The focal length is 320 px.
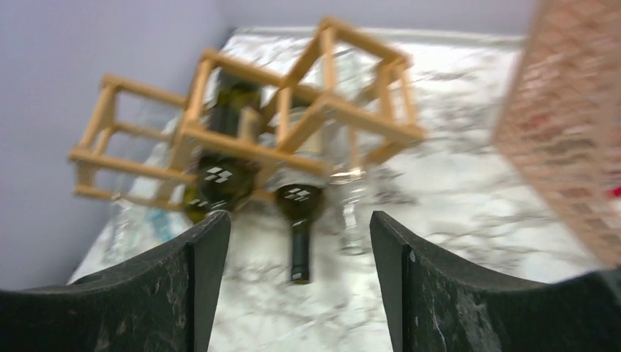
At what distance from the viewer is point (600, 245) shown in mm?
357

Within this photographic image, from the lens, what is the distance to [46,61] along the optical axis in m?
0.52

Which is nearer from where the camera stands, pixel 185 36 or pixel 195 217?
pixel 195 217

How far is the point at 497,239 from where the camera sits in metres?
0.41

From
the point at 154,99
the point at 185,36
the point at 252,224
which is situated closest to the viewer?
the point at 154,99

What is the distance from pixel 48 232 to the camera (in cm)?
57.3

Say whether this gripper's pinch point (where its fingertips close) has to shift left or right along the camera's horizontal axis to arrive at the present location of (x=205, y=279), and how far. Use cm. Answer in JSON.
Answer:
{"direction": "left", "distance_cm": 3.4}

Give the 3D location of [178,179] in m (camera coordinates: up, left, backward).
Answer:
(-0.002, 0.172, -0.406)

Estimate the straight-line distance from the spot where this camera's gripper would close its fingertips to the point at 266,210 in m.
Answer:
0.39

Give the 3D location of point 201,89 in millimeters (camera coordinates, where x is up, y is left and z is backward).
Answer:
(101, 127, -361)

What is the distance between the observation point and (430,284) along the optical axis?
7.7 cm

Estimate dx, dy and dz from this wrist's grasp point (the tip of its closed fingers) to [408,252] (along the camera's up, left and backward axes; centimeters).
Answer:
(-0.3, -3.4, 5.5)

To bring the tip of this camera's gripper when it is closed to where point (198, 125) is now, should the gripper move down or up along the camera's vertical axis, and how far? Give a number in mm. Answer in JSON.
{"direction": "up", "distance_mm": 75}

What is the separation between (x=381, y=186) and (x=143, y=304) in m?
0.45

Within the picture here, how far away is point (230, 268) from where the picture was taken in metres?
0.50

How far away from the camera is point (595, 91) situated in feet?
0.90

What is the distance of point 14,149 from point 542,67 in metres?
0.74

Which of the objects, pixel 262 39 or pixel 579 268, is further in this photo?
pixel 262 39

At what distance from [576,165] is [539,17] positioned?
6.26 inches

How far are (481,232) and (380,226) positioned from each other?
36.0 centimetres

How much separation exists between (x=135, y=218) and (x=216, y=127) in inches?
13.34

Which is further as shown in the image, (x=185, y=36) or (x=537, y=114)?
(x=185, y=36)

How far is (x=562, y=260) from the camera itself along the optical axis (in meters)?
0.38

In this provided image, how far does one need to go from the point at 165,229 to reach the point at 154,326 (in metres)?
0.54

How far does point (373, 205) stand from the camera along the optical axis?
483mm

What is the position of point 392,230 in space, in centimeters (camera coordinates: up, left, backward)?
(-1.9, -2.9, -11.3)

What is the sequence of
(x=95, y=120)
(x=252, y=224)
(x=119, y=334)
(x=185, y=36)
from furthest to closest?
(x=185, y=36) → (x=252, y=224) → (x=95, y=120) → (x=119, y=334)
